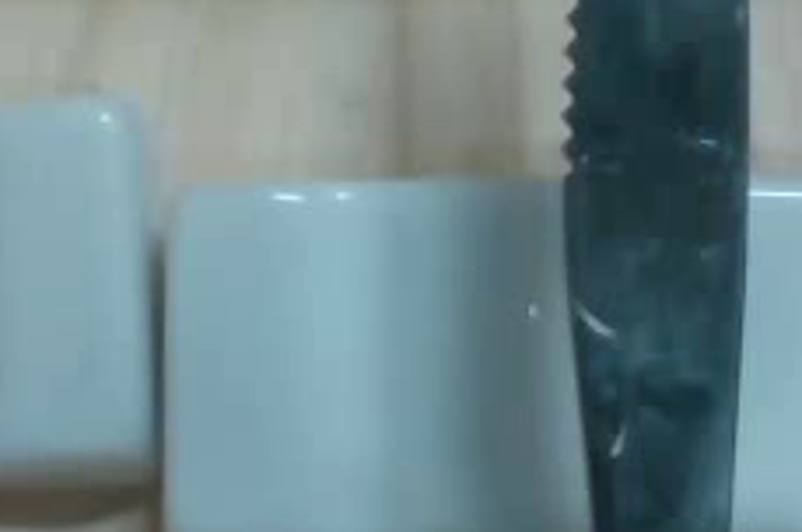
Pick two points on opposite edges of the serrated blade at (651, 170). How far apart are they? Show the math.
Real size ≈ 1.4 cm
Edge pixels: (573, 168), (744, 174)
Apparent size = √((744 − 573)² + (174 − 168)²) = 171 px
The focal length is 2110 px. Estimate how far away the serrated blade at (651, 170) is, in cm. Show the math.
Depth = focal length × real size / apparent size = 2110 × 1.4 / 171 = 17.3 cm
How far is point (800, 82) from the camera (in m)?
0.267
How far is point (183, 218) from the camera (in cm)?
24.5
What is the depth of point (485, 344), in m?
0.238
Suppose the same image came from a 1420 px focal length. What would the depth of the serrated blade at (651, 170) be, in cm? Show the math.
Depth = focal length × real size / apparent size = 1420 × 1.4 / 171 = 11.6 cm
